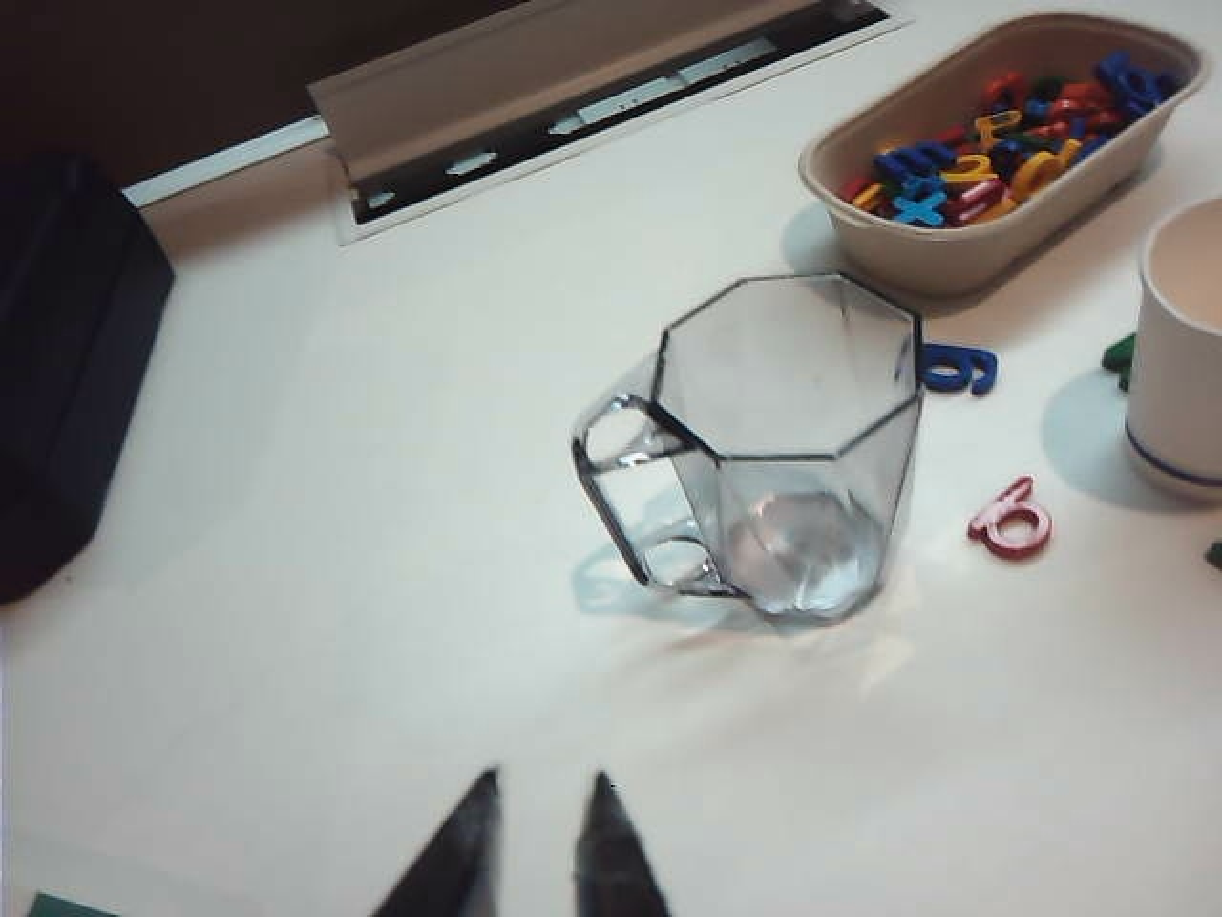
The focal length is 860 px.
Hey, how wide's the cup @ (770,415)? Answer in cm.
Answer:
9.2 centimeters
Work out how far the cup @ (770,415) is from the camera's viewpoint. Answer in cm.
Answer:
31.3 centimeters
